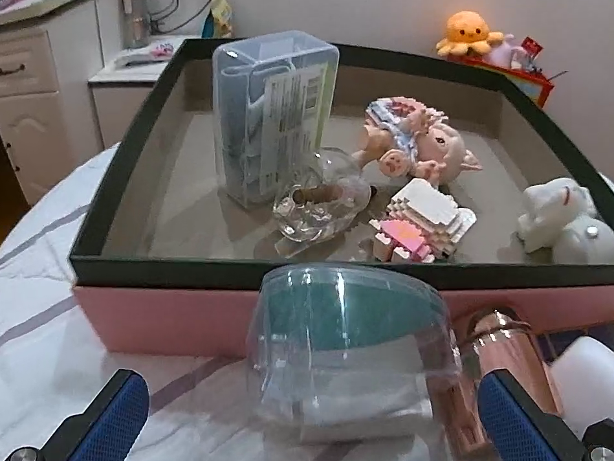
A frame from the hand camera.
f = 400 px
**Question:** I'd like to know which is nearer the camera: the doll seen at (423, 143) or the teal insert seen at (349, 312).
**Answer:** teal insert

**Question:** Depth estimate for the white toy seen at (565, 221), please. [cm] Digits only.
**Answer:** 18.9

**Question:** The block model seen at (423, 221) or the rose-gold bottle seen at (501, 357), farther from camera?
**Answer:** block model

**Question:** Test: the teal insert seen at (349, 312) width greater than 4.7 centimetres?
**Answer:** no

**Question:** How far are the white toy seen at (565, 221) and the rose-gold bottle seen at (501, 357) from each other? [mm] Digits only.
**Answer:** 106

